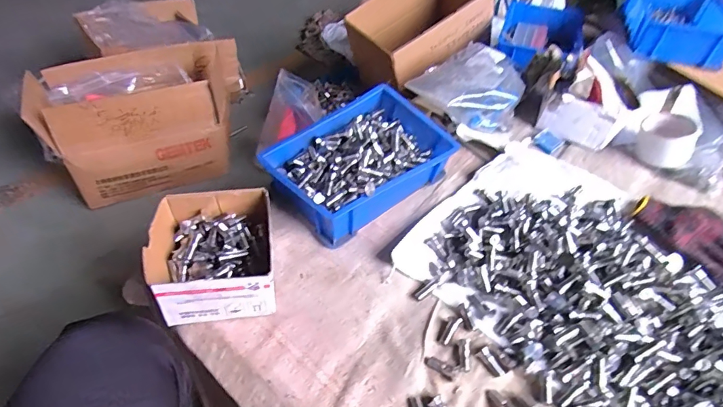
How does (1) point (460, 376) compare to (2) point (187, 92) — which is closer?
(1) point (460, 376)

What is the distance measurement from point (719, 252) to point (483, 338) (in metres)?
0.370

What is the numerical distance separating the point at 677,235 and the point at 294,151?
1.870 ft

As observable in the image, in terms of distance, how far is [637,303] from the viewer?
1.785 feet

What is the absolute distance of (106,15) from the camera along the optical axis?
1.292 metres

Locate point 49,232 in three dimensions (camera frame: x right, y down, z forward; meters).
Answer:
(-0.781, 0.072, 1.107)

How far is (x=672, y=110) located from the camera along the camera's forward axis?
0.787 m

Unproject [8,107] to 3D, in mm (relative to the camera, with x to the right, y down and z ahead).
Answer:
(-1125, -306, 1410)

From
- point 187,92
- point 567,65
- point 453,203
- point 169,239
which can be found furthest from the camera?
point 187,92

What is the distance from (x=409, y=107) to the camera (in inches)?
28.61

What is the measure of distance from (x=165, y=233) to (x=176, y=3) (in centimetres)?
115.1

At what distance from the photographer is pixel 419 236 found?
641 millimetres

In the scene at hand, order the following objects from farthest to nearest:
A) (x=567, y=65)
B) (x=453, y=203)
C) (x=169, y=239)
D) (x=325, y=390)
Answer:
(x=567, y=65)
(x=453, y=203)
(x=169, y=239)
(x=325, y=390)

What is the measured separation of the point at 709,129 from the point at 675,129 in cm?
7.9

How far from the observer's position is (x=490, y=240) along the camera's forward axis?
61.9cm

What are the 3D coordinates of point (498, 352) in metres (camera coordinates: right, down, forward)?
(0.164, 0.179, 0.533)

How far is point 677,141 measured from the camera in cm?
75.3

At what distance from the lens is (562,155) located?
81.4 cm

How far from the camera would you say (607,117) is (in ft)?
2.581

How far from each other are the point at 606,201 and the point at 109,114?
1.000 metres

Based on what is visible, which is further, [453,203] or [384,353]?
[453,203]

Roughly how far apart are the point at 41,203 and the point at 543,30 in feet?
4.467

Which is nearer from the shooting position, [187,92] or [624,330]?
[624,330]
